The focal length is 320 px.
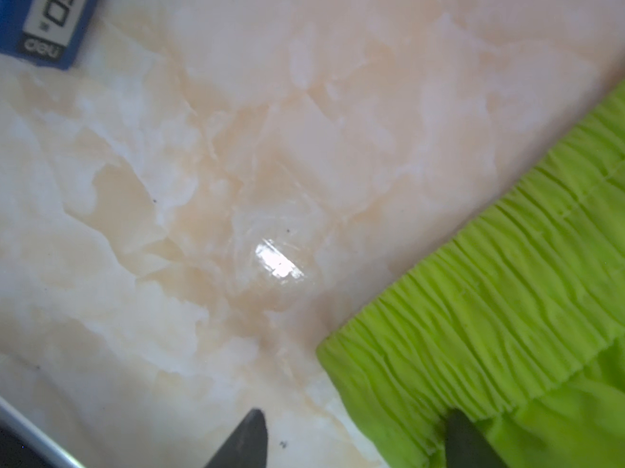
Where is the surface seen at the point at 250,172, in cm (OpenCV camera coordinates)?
(-1.9, -1.8, 10.7)

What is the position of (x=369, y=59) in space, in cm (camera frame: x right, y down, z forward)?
(1.7, -4.7, 9.2)

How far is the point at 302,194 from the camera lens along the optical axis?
0.341 ft

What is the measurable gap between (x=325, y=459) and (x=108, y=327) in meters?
0.095

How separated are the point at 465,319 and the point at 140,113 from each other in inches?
4.67

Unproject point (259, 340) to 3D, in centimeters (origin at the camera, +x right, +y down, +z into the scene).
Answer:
(-1.8, 3.6, 11.7)

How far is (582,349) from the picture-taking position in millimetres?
81

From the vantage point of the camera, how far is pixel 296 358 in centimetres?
11.5

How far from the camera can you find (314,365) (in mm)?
114

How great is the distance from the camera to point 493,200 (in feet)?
0.295

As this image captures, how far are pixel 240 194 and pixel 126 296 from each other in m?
0.058

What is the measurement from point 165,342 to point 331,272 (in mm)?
69

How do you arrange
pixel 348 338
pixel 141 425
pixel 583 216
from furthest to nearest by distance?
pixel 141 425 > pixel 348 338 > pixel 583 216

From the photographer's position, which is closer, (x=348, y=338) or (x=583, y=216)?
(x=583, y=216)

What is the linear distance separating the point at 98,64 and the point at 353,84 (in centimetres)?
8.1

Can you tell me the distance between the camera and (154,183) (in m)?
0.116

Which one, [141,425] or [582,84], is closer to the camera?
[582,84]

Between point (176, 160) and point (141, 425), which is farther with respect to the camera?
point (141, 425)

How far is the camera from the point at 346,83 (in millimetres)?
95

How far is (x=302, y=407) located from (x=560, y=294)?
3.67 inches

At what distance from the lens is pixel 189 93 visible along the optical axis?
107 mm

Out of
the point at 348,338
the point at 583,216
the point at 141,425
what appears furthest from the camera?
the point at 141,425

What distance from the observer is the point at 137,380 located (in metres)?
0.133
